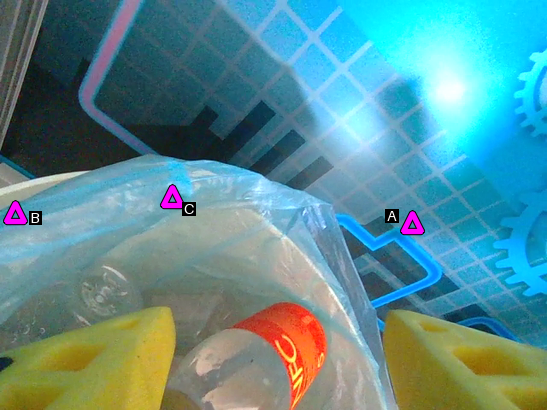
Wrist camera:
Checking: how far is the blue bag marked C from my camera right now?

Estimated at 15.4 cm.

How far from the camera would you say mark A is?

Its depth is about 39.5 cm.

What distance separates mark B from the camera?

Maybe 10.7 cm.

